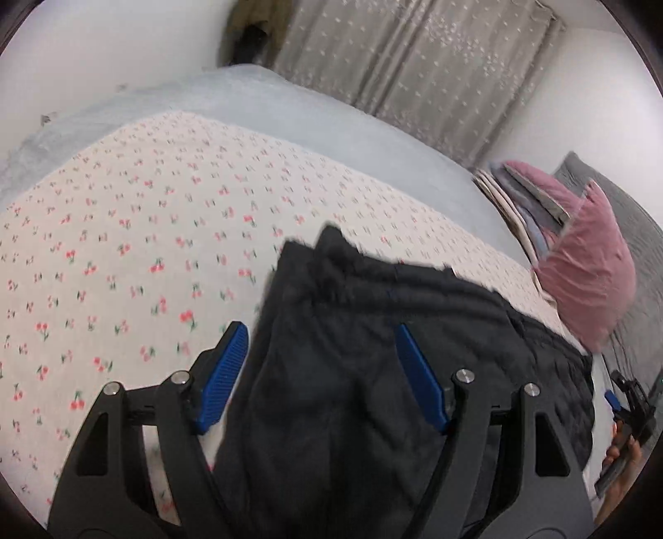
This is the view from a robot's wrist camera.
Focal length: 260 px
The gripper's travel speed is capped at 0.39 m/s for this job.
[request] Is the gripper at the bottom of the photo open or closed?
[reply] Open
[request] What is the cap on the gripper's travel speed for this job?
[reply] The gripper's travel speed is capped at 0.39 m/s.
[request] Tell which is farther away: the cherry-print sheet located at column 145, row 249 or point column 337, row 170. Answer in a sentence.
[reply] It's point column 337, row 170.
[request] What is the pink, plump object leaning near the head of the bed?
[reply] A pillow
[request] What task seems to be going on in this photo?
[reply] A dark quilted garment laid on a bed is being handled, probably to fold it.
